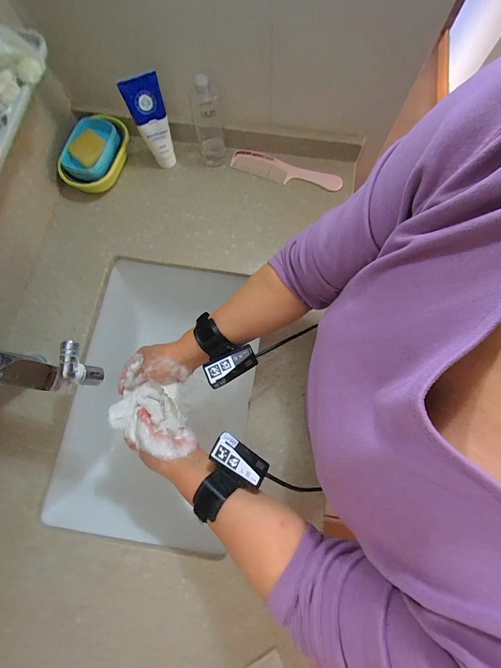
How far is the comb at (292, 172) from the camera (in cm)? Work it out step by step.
Opposite edges: (232, 156), (341, 188)
Actual size: about 22.1 cm
Size in pixels = sqrt((341 - 232)^2 + (188 - 156)^2) = 114 px
Focal length: about 280 px
Depth = focal length * actual size / size in pixels = 280 * 22.1 / 114 = 54.3 cm
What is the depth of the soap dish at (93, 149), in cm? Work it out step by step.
Opposite edges: (112, 116), (78, 190)
Actual size: about 15.7 cm
Size in pixels = sqrt((112 - 78)^2 + (190 - 116)^2) = 81 px
Depth = focal length * actual size / size in pixels = 280 * 15.7 / 81 = 54.3 cm
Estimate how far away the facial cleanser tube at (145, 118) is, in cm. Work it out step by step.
Opposite edges: (136, 76), (166, 168)
Actual size: about 17.0 cm
Size in pixels = sqrt((166 - 136)^2 + (168 - 76)^2) = 97 px
Depth = focal length * actual size / size in pixels = 280 * 17.0 / 97 = 49.1 cm
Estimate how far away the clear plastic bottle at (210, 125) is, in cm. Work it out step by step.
Opposite edges: (199, 73), (215, 166)
Actual size: about 16.6 cm
Size in pixels = sqrt((215 - 199)^2 + (166 - 73)^2) = 94 px
Depth = focal length * actual size / size in pixels = 280 * 16.6 / 94 = 49.4 cm
